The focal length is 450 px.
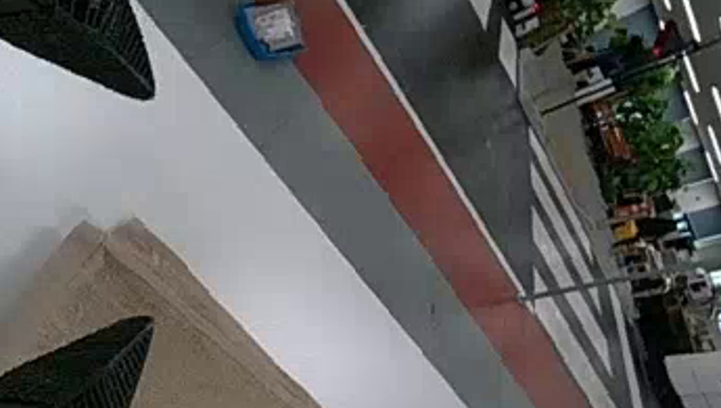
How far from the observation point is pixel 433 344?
7.626 ft

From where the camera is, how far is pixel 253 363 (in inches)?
14.69

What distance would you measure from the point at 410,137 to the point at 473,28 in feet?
10.55

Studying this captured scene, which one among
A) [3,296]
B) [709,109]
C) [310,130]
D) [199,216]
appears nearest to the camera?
[3,296]

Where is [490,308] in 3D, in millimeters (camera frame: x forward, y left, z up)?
(3095, -864, -702)

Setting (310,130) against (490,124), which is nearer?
(310,130)

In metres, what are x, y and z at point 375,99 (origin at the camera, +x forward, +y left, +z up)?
(2.669, -0.080, 0.613)

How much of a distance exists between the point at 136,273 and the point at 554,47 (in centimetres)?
827.3

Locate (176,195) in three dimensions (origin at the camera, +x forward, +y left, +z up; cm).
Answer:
(36.5, 15.3, 0.7)

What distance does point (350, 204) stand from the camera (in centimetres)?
210.1

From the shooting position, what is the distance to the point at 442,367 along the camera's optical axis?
2329 mm

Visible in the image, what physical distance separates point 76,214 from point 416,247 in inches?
89.79

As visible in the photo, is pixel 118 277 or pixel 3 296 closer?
pixel 3 296

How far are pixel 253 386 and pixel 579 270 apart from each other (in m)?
5.98

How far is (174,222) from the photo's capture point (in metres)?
0.36

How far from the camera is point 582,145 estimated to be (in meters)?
6.71

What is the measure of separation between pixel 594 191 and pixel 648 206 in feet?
2.68

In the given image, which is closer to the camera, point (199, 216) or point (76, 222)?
point (76, 222)

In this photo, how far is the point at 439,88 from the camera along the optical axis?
12.150 ft

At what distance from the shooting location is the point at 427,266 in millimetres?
2530

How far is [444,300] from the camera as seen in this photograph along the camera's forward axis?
257.7cm

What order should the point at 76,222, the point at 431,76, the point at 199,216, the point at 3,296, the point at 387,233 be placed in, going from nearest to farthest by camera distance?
the point at 3,296
the point at 76,222
the point at 199,216
the point at 387,233
the point at 431,76

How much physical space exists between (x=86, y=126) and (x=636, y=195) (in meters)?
7.84
